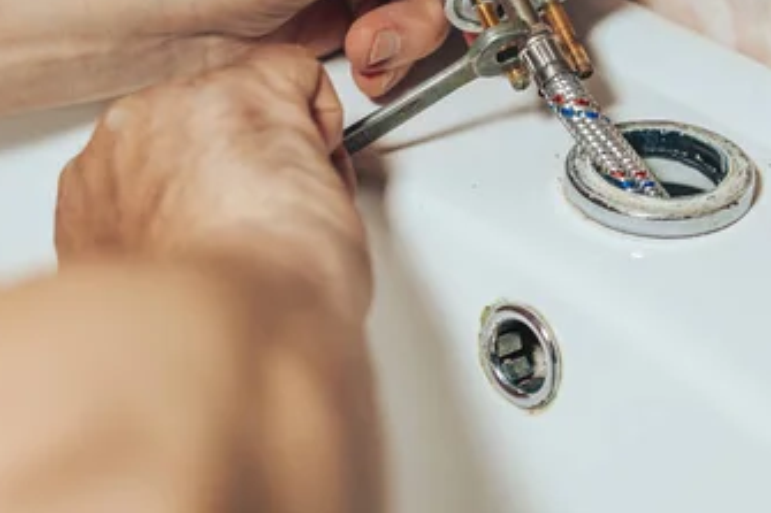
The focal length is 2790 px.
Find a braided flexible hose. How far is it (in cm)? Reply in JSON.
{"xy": [590, 123], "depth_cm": 82.4}
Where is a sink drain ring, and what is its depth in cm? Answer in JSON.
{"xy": [682, 205], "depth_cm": 82.5}
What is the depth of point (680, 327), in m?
0.797
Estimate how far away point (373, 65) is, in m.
0.881
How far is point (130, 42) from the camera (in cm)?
90.0
